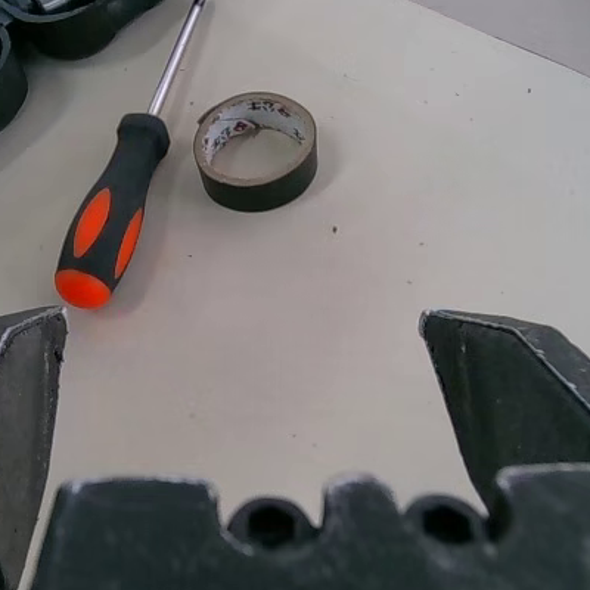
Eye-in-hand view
Quick one: depth of the screwdriver handle? Answer in a sentence. Answer: It's roughly 224 mm from the lens.
Tell me if the screwdriver handle would slide into a 40 mm opening without touching the sides. (yes/no) Answer: yes
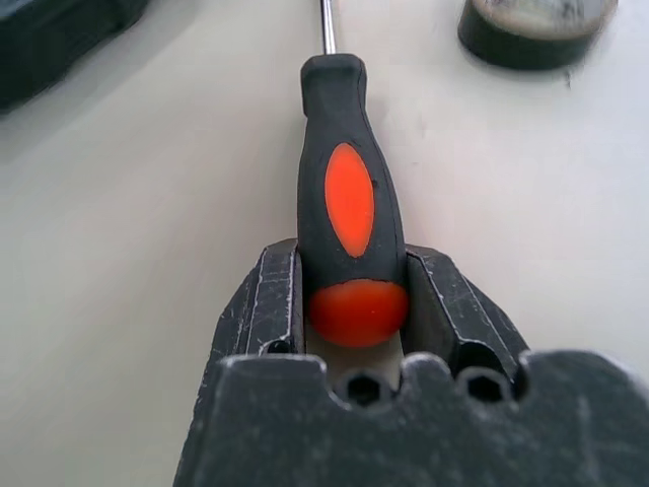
Quick one: depth of the screwdriver handle? Answer in a sentence. Answer: It's roughly 85 mm from the lens.
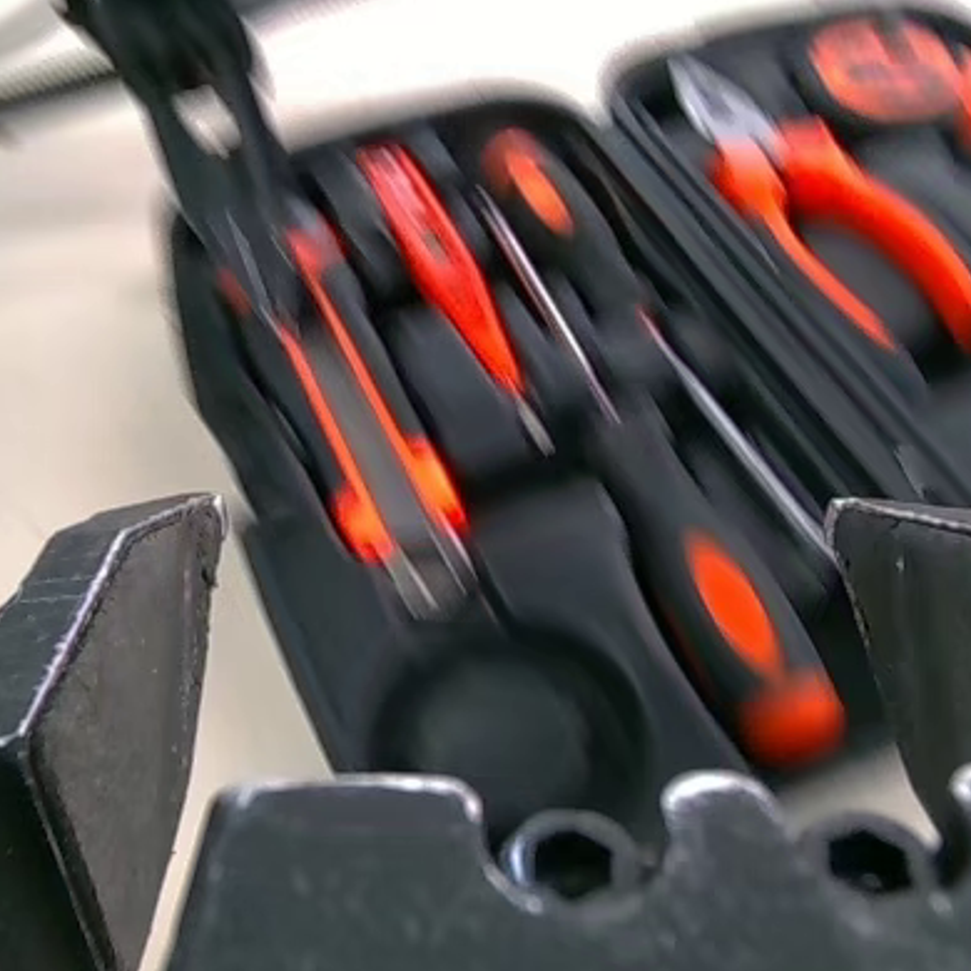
Quick one: depth of the screwdriver handle near (738, 633)? Answer in a sentence. Answer: It's roughly 209 mm from the lens.
